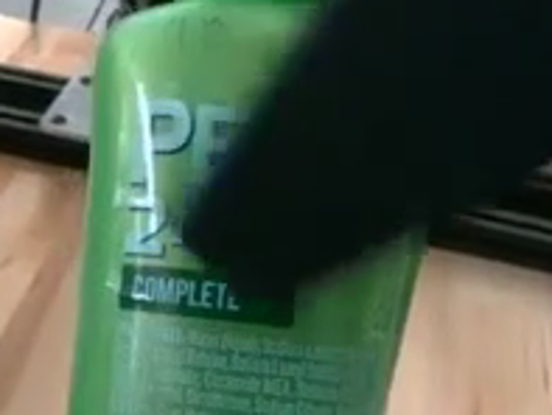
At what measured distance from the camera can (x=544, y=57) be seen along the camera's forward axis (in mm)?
81

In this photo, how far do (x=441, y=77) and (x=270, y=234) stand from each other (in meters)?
0.019

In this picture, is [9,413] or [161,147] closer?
[161,147]

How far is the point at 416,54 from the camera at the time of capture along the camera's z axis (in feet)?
0.264

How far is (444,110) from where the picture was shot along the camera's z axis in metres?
0.081

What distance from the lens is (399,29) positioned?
0.262 ft

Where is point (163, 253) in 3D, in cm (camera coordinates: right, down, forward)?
(-1.0, 0.4, 8.4)

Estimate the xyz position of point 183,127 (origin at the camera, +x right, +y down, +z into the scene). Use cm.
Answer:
(-0.9, -0.7, 8.5)

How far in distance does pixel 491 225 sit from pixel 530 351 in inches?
3.24

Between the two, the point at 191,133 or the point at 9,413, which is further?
the point at 9,413

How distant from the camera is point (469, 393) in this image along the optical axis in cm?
45.0

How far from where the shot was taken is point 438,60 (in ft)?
0.265

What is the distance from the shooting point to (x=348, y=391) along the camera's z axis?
84 mm

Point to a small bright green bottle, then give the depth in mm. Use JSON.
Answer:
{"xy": [250, 312], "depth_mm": 82}

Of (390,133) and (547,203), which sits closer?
(390,133)

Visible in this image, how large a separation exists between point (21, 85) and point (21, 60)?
0.074 metres

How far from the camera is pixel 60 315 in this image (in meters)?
0.455
